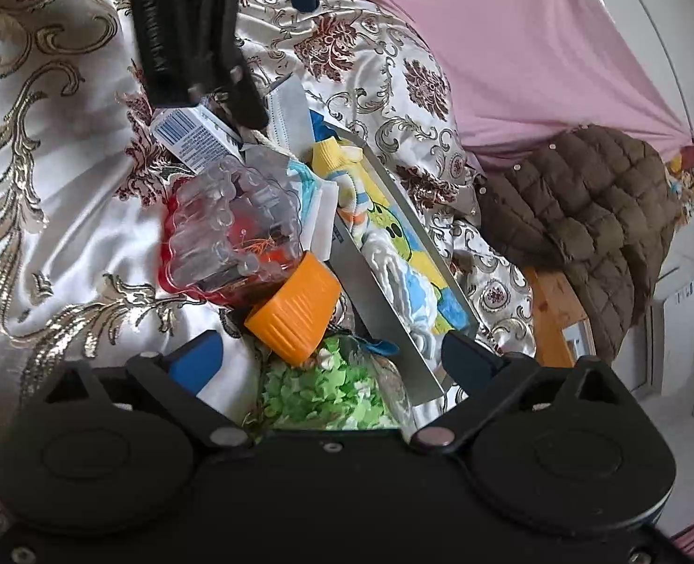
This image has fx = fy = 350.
The surface at (433, 120) has a depth from the camera of 31 in.
Straight-line distance, the surface at (601, 121) to the surface at (315, 160): 52 in.
Measured in 3D, the distance from the surface at (465, 257) to the surface at (416, 193) is 7 in.
